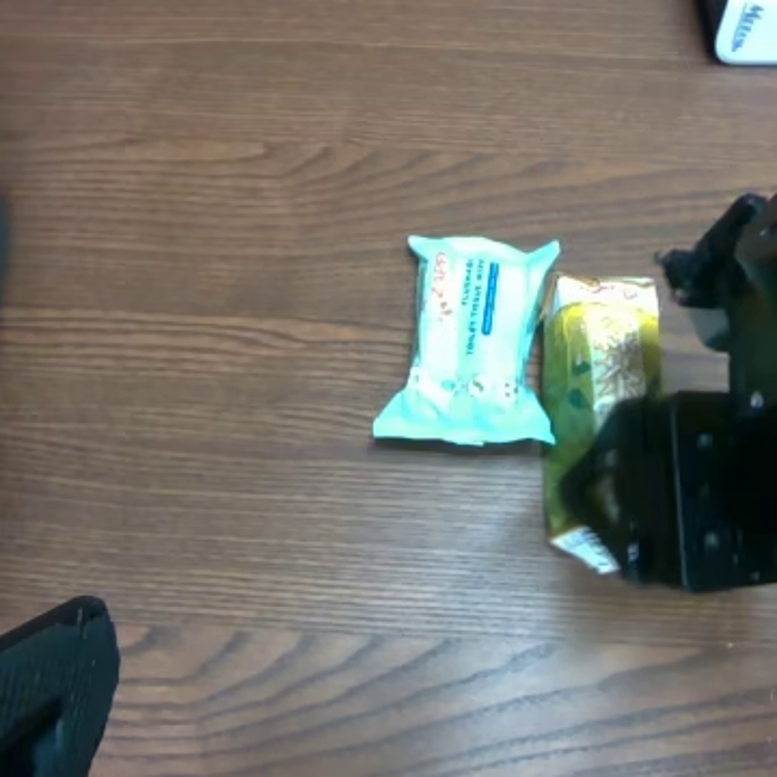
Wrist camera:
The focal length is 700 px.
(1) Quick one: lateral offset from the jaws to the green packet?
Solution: right: 6.1 cm
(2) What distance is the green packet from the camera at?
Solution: about 33.0 cm
